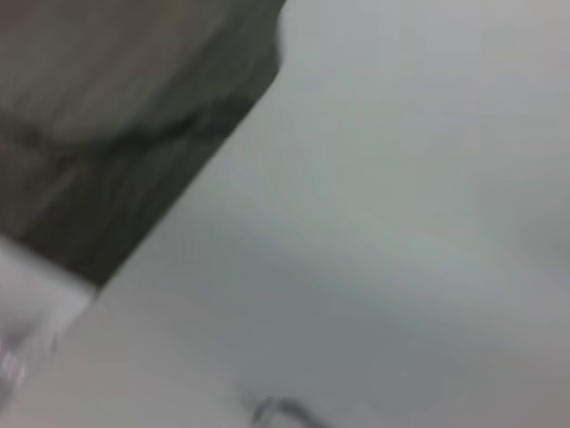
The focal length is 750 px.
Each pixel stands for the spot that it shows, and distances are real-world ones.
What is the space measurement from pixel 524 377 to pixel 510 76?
0.544ft

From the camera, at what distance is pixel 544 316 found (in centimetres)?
30.8

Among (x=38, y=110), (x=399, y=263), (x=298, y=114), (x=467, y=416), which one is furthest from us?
(x=38, y=110)

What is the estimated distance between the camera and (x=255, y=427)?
0.28m

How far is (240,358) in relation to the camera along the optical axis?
0.29m

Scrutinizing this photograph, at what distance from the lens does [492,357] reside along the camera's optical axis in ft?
0.97

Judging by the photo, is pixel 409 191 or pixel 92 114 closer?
pixel 409 191

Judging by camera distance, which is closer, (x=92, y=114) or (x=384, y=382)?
(x=384, y=382)

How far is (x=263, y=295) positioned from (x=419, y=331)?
65 mm

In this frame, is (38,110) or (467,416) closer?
(467,416)

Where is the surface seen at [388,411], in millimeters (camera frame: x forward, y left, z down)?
(283, -39, 74)

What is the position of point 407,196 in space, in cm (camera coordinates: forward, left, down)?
(34.0, -5.5, -0.8)

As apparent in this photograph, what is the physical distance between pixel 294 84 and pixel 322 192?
67 mm

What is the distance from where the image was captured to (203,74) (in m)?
1.38

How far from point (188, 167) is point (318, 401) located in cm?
100.0

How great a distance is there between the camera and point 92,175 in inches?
48.84

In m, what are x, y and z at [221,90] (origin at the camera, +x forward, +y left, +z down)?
(1.364, 0.113, -0.221)

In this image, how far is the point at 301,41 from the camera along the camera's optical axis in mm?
394

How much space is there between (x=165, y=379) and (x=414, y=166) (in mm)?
149

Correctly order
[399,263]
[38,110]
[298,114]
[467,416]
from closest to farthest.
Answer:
[467,416], [399,263], [298,114], [38,110]

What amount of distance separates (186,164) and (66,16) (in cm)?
42.1

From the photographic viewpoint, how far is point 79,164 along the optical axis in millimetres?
1254

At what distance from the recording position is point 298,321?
0.30 meters
